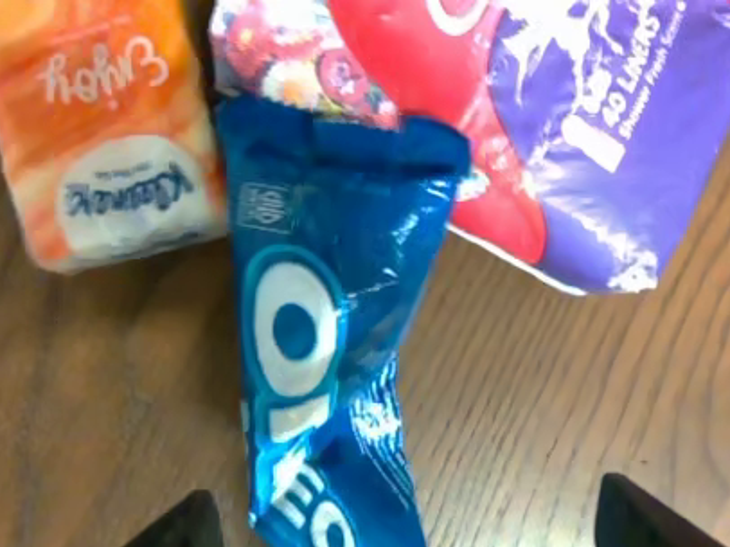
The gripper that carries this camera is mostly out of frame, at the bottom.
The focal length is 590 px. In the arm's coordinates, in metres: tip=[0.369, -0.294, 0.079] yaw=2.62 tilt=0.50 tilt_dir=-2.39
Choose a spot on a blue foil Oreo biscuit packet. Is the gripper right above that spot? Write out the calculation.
Blue foil Oreo biscuit packet: at (319, 396)
Going straight down, the gripper lands at: (358, 467)
Error right in the image ≈ -0.011 m
Error up in the image ≈ 0.019 m
Image right, in the arm's axes = (cos(yaw), sin(yaw)) = (cos(2.62), sin(2.62)) = (-0.867, 0.498)
Image up, in the arm's axes = (-sin(yaw), cos(yaw)) = (-0.498, -0.867)
Move = error right · image right + error up · image up = -0.011 · (-0.867, 0.498) + 0.019 · (-0.498, -0.867) = (0.000, -0.022) m
New position = tip + move = (0.369, -0.294) + (0.000, -0.022) = (0.369, -0.316) m
Length of the move = √(0.000² + (-0.022)²) = 0.022 m
Lined up (within 0.02 m)? 0.022 ≥ 0.02, so no
